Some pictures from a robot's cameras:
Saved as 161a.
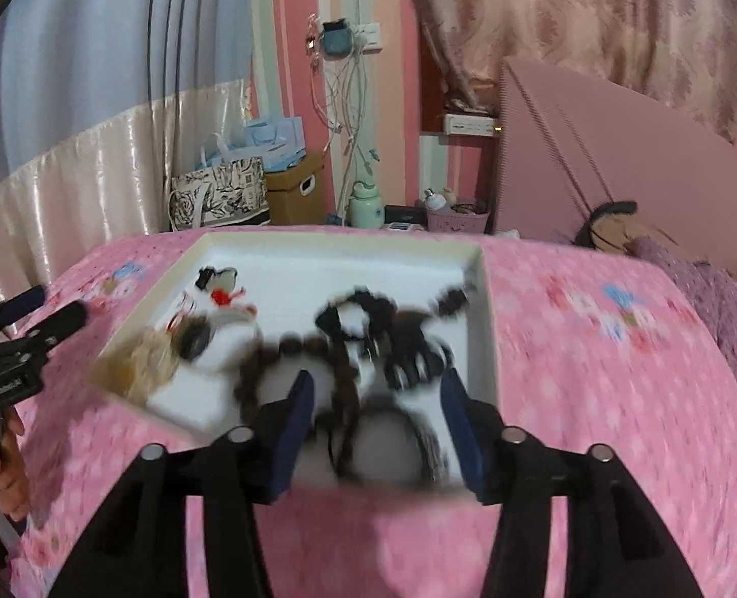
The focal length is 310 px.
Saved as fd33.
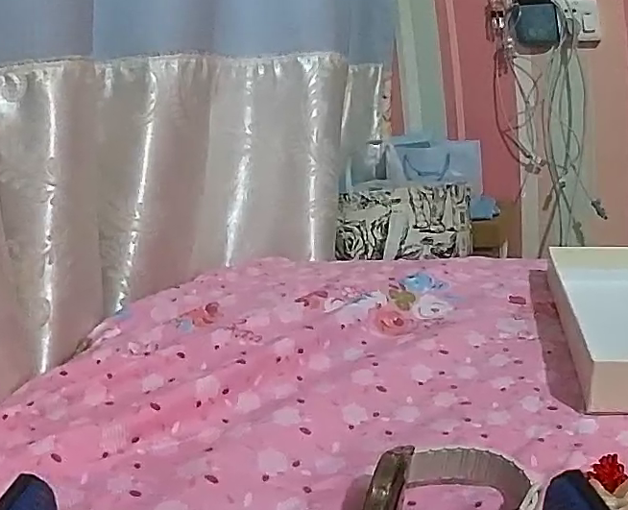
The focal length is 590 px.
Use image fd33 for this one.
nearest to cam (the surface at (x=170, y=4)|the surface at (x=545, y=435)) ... the surface at (x=545, y=435)
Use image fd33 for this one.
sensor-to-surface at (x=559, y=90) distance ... 108.6 centimetres
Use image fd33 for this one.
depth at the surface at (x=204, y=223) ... 66.6 centimetres
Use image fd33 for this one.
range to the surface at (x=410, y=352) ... 39.2 centimetres
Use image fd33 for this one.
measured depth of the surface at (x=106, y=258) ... 54.7 centimetres
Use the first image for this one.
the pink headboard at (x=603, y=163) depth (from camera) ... 64.7 centimetres
